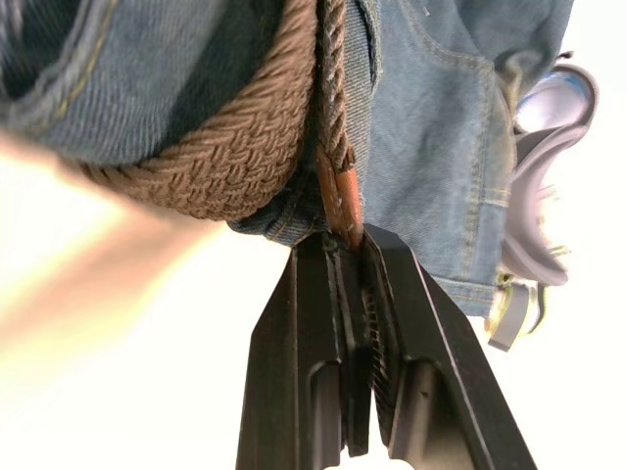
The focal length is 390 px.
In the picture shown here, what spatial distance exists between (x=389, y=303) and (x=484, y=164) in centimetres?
19.4

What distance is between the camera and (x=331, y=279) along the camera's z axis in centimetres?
7.1

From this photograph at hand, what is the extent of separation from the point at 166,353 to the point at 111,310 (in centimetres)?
3.2

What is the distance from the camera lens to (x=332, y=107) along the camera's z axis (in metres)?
0.076

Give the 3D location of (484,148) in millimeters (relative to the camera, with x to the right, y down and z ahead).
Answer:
(103, -50, 230)

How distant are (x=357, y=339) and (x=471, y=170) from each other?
0.189 metres

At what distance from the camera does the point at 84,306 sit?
128mm

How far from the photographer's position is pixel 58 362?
12.3 cm

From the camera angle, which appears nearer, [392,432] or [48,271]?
[392,432]

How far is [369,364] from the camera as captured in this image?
0.207 ft

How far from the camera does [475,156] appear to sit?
8.88 inches

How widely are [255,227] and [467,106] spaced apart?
17.4 centimetres

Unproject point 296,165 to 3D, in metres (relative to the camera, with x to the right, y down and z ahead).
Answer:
(-0.004, -0.016, 0.091)

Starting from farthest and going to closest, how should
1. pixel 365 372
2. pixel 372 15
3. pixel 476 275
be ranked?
1. pixel 476 275
2. pixel 372 15
3. pixel 365 372

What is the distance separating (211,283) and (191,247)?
0.067 ft

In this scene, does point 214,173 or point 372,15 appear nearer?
point 214,173

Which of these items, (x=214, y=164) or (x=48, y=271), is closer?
(x=214, y=164)

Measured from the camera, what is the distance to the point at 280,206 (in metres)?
0.098

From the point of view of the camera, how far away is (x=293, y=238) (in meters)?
0.107

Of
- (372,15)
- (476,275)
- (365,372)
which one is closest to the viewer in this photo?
(365,372)

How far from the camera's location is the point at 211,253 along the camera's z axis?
0.170m

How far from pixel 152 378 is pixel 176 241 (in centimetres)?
5.5

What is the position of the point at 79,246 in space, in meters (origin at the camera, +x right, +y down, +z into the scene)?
(-0.076, 0.005, 0.124)
